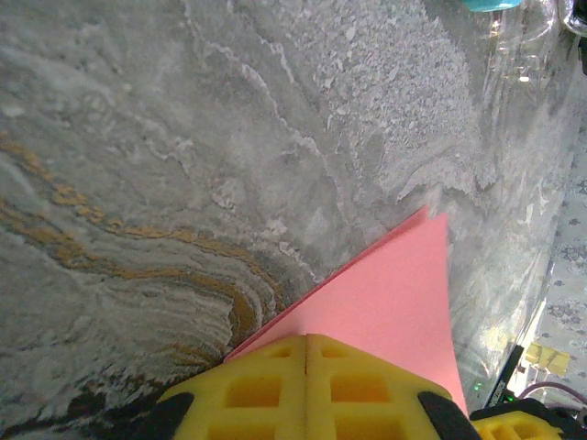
Q1. closest to cam between point x=489, y=28 and point x=250, y=242? Reply in plain English.
A1. The nearer one is point x=250, y=242.

Q2. depth of point x=506, y=126
Reply in plain English.
A2. 20.0 cm from the camera.

Q3. Tell me how far into the scene point x=538, y=252 sits, measured from the camera. Reply in plain English.
A3. Approximately 42.7 cm.

